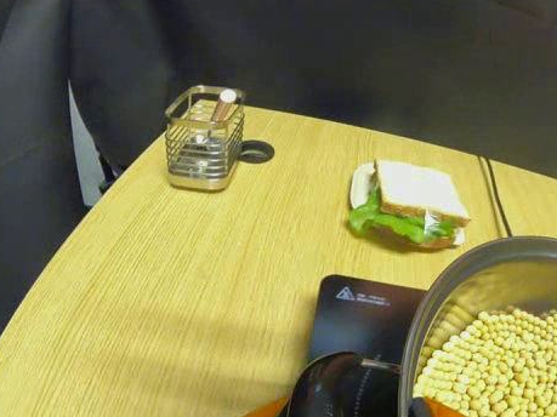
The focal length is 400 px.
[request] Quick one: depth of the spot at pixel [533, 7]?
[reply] About 445 mm from the camera.
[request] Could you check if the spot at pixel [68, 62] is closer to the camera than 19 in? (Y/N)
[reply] N
